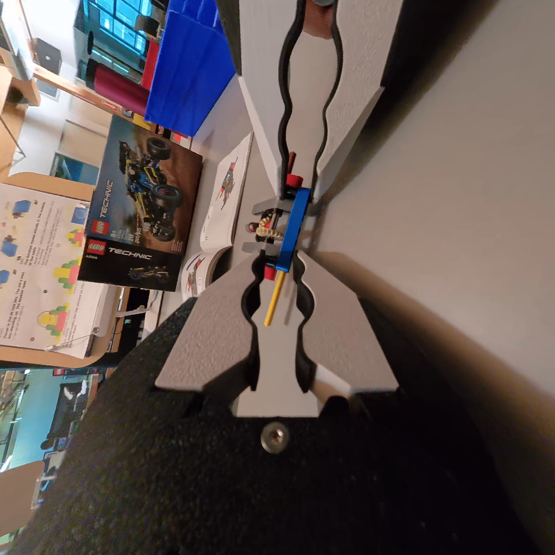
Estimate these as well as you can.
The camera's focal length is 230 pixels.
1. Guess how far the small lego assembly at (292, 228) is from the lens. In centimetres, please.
About 14.6 centimetres
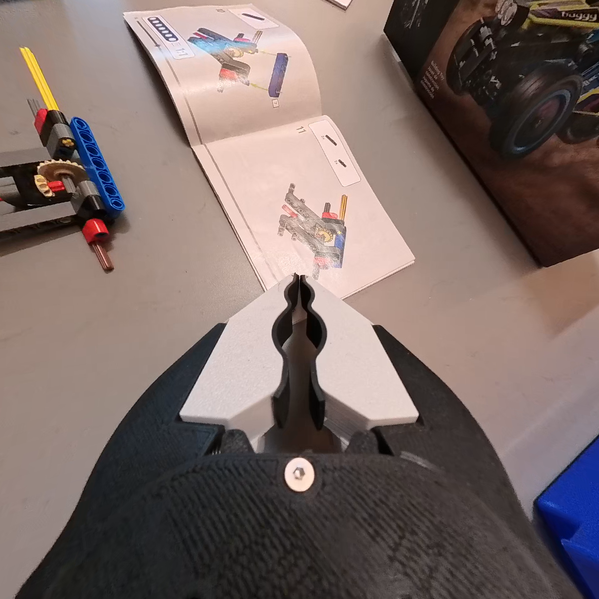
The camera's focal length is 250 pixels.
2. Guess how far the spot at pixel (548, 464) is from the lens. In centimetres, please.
About 15.3 centimetres
